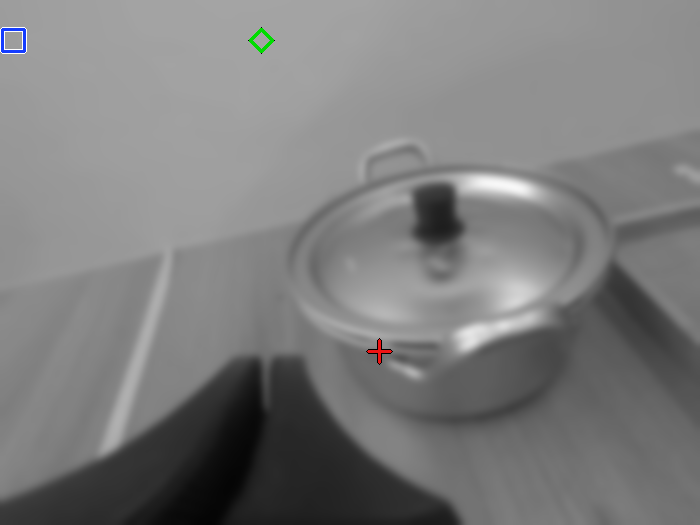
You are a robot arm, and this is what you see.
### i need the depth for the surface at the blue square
38.6 cm

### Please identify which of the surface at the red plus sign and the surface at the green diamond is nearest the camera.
the surface at the red plus sign

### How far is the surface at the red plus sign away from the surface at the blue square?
37.4 cm

